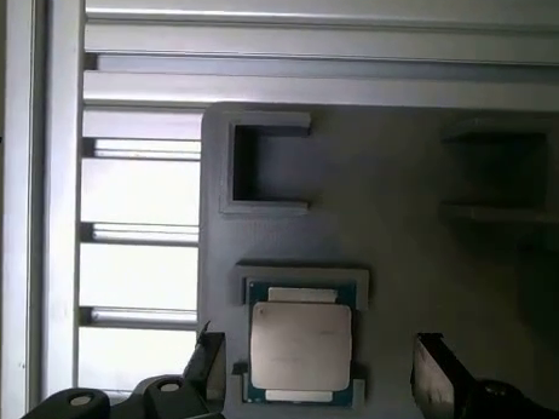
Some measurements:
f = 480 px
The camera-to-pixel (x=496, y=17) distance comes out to 21.4 cm.
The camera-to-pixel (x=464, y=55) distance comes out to 21.6 cm.
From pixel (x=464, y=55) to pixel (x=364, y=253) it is 10.1 cm.
